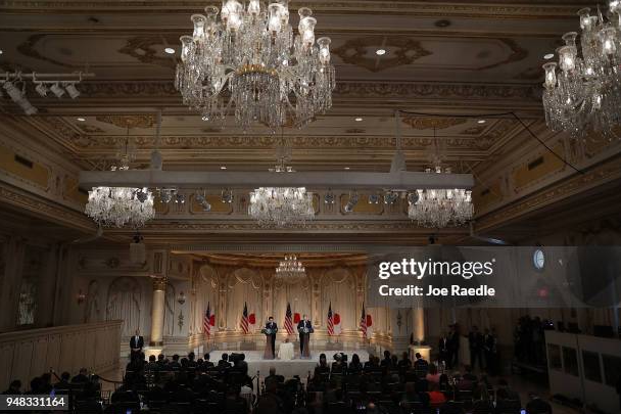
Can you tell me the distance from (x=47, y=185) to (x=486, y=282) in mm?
10068

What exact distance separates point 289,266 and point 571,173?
11977mm

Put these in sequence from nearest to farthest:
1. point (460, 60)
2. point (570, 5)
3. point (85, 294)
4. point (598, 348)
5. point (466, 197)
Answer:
point (570, 5)
point (460, 60)
point (598, 348)
point (466, 197)
point (85, 294)

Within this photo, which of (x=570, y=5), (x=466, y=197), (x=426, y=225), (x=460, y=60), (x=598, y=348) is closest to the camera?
(x=570, y=5)

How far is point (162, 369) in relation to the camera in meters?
10.7

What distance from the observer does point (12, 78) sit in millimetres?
6932

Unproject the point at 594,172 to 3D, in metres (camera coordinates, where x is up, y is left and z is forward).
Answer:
(0.61, -5.00, 7.83)

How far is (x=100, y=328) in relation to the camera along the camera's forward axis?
49.7 feet

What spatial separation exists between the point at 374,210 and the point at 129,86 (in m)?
8.90

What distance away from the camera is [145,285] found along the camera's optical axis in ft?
63.7

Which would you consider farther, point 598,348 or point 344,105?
point 598,348

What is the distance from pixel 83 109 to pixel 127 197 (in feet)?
12.8

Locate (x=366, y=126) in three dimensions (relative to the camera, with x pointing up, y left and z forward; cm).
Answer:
(178, -123, 985)

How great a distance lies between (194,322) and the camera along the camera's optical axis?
19.7m

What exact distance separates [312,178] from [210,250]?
392 inches

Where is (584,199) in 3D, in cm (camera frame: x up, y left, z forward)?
(14, -556, 903)

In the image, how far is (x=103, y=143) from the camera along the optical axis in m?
10.8

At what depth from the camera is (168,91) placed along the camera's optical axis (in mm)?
7194

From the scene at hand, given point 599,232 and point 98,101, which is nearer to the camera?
point 98,101

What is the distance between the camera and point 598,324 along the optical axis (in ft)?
34.8

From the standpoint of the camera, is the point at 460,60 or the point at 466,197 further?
the point at 466,197

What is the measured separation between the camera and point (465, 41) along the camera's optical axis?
20.8ft

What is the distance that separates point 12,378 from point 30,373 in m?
0.74
